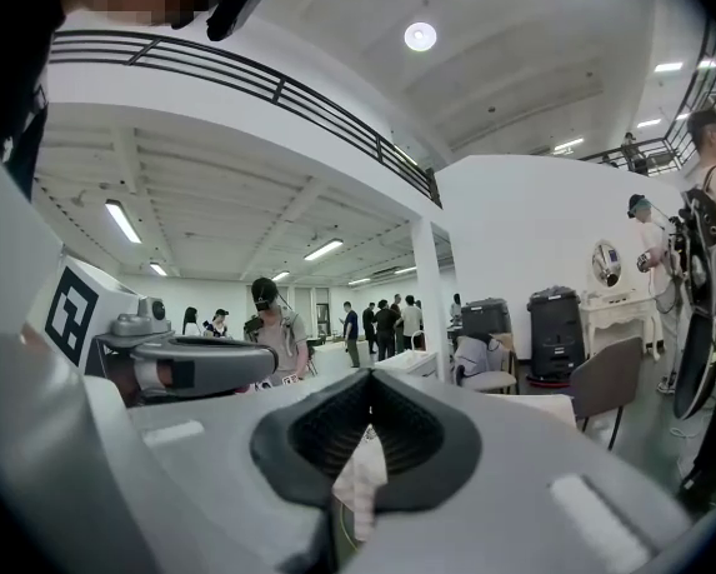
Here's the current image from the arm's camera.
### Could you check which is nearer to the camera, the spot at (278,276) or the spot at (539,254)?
The spot at (539,254)

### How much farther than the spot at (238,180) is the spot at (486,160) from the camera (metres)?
Roughly 0.78 meters

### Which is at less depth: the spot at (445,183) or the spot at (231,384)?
The spot at (231,384)

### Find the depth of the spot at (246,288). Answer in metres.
Roughly 5.42 meters

